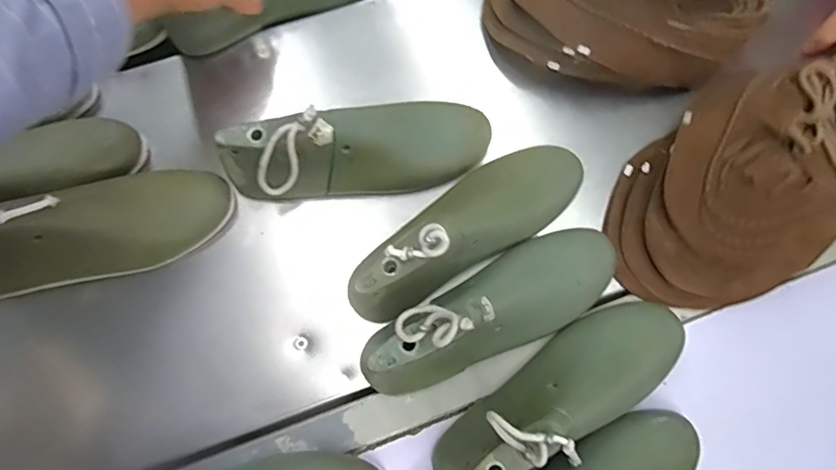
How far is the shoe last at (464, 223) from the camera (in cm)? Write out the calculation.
Edges: (348, 298), (578, 158)
Physical size ≈ 24.2 cm
Size in pixels = √((578 - 348)² + (298 - 158)²) = 269 px
Focal length ≈ 530 px
Depth = focal length × physical size / size in pixels = 530 × 24.2 / 269 = 47.7 cm
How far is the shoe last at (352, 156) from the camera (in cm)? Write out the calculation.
Edges: (219, 156), (491, 139)
Physical size ≈ 25.6 cm
Size in pixels = √((491 - 219)² + (156 - 139)²) = 273 px
Depth = focal length × physical size / size in pixels = 530 × 25.6 / 273 = 49.7 cm
